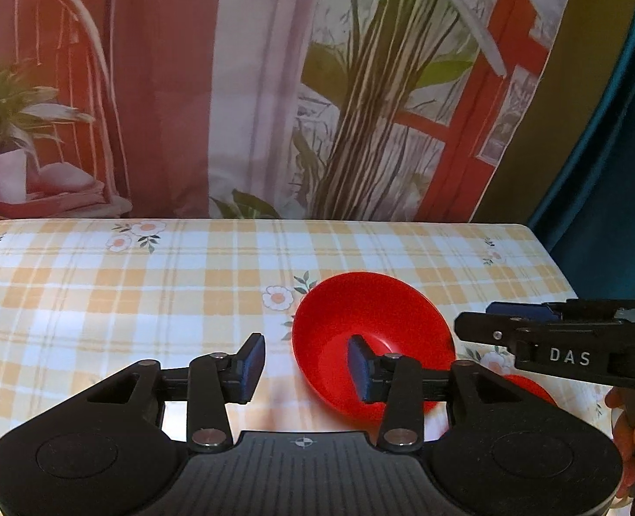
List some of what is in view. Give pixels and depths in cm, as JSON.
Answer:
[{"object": "glossy red bowl", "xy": [368, 317], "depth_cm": 25.0}]

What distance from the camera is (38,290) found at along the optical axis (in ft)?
0.696

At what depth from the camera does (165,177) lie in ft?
1.173

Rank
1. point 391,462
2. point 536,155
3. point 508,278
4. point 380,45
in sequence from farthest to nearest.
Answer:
point 536,155
point 508,278
point 380,45
point 391,462

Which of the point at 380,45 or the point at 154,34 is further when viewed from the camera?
the point at 380,45

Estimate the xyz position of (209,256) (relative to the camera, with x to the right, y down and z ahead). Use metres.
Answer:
(-0.099, -0.001, 0.289)

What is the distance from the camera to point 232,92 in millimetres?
296

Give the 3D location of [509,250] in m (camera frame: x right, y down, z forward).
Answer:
(0.266, -0.011, 0.393)

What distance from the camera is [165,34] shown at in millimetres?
231

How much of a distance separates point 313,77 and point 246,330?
0.251 meters

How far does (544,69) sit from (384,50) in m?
0.229

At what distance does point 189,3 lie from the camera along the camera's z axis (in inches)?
8.38

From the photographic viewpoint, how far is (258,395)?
21.0cm

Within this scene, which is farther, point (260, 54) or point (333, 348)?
point (260, 54)

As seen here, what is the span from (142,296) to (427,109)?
1.149 feet

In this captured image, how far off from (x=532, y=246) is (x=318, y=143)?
0.350 meters

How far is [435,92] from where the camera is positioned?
1.035ft

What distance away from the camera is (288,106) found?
31.8cm
